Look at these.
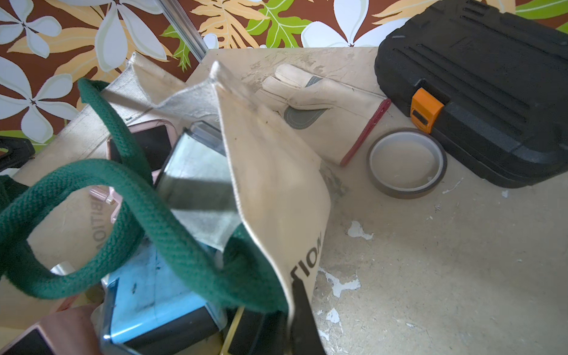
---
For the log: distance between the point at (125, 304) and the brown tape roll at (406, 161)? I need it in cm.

30.9 centimetres.

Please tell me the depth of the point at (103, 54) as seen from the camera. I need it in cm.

47.1 centimetres.

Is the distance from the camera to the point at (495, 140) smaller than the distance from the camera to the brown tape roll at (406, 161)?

Yep.

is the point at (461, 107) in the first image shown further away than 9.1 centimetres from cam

Yep.

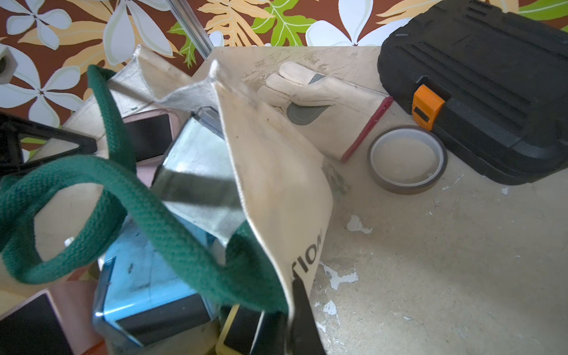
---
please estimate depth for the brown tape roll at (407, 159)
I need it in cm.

27.5 centimetres.

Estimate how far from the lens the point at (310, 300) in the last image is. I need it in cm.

24.7 centimetres.

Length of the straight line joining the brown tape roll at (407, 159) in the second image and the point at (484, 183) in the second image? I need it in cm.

8.3 centimetres.

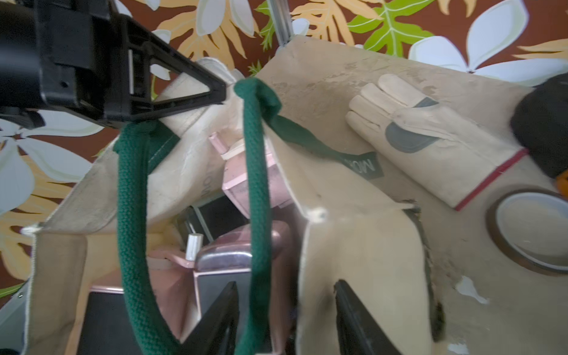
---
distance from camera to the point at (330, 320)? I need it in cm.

9.6 centimetres.

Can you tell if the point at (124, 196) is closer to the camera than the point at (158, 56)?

Yep.

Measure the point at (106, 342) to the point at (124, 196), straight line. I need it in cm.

9.5 centimetres.

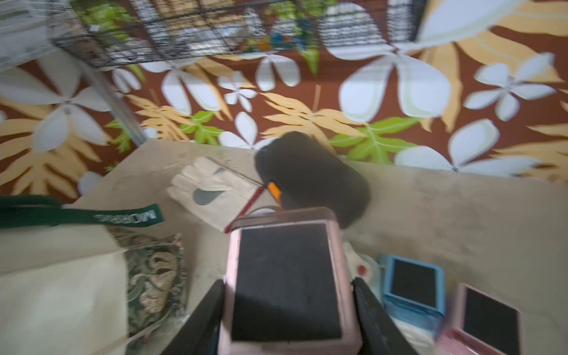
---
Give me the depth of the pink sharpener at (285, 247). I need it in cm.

9.5 centimetres.

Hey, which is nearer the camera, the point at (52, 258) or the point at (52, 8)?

The point at (52, 258).

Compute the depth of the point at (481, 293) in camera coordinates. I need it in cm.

21.3 centimetres.

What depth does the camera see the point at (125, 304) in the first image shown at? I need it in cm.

9.9 centimetres.

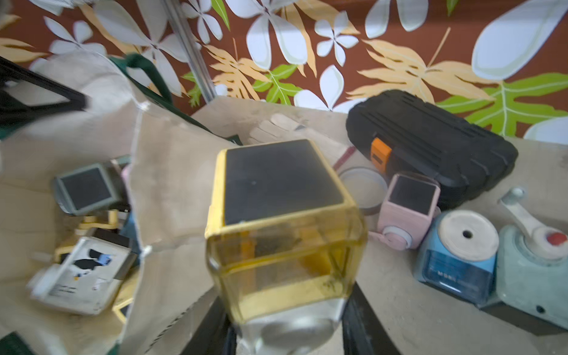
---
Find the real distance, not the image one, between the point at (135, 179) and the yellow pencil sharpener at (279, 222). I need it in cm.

16.1 centimetres.

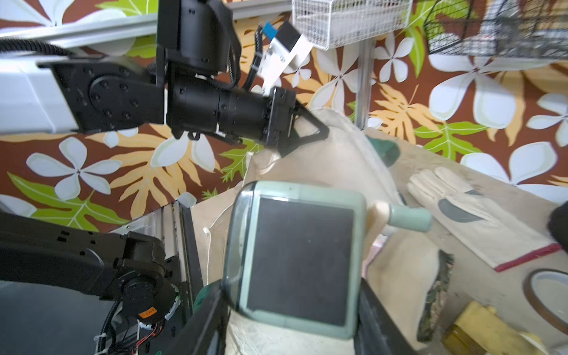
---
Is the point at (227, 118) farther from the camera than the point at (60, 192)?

Nope.

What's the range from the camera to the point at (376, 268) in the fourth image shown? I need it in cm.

25.6 centimetres.

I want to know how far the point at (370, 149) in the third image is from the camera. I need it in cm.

35.3 centimetres.

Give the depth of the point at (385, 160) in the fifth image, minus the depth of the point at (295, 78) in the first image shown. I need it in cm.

-6.3 centimetres.

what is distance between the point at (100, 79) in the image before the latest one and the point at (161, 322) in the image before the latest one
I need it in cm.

25.9 centimetres.

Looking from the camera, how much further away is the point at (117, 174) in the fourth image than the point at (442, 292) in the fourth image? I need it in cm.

42.4 centimetres.

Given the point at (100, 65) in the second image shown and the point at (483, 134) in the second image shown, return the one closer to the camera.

The point at (483, 134) in the second image shown.

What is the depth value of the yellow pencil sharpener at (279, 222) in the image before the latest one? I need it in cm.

5.5 centimetres.

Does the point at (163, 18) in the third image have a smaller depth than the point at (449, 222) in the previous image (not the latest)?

Nope.

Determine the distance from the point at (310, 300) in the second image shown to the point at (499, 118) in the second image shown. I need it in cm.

26.8 centimetres.

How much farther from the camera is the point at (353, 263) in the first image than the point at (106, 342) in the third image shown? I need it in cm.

11.3 centimetres.

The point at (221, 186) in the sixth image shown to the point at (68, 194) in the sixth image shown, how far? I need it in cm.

35.8 centimetres.

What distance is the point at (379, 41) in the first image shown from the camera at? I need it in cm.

39.1 centimetres.

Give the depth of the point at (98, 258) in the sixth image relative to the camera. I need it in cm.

25.8 centimetres.

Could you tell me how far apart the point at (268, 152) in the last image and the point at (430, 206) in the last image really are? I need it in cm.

39.4 centimetres.

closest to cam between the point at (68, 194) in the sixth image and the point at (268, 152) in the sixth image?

The point at (268, 152) in the sixth image.

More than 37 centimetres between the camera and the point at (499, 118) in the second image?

Nope.

